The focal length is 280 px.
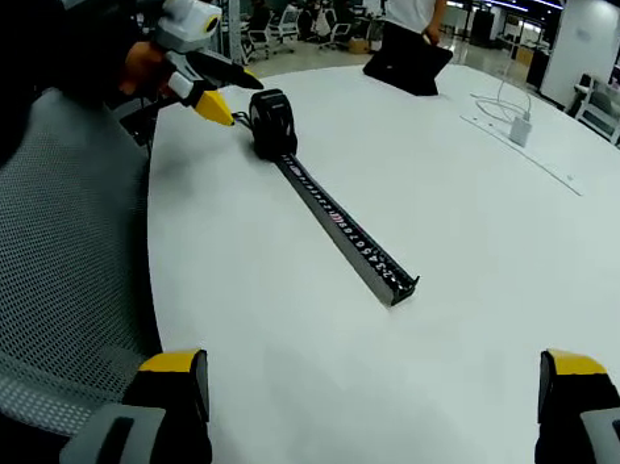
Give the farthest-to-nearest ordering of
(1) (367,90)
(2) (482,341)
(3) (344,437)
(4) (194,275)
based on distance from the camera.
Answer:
(1) (367,90), (4) (194,275), (2) (482,341), (3) (344,437)

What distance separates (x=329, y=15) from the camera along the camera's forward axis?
408.3 centimetres

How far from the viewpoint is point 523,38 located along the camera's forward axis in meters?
3.558

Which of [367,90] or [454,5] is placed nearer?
[367,90]

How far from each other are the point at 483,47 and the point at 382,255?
6822mm

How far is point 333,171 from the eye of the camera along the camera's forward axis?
1.144 feet

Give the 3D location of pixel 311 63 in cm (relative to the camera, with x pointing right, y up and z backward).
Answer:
(-8.2, 241.2, -351.8)

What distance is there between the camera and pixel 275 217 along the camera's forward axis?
0.296 meters

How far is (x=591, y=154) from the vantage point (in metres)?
0.414

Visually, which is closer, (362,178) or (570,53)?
(362,178)

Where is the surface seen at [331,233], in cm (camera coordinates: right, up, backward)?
(2.0, -0.1, -27.0)

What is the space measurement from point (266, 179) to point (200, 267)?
14.3 centimetres

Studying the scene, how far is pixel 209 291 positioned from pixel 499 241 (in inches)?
11.70

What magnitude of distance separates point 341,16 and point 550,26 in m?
4.364

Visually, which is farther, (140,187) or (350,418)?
(140,187)

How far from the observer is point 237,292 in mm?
234

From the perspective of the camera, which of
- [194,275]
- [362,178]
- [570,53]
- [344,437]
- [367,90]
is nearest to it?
[344,437]

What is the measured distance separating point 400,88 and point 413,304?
1.898ft

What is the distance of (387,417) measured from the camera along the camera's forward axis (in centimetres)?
15.5

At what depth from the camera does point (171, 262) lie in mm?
261

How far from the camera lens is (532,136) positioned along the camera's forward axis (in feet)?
1.468

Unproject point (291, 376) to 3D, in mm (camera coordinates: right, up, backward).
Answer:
(-17, -103, -182)

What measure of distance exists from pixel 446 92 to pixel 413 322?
0.652 metres
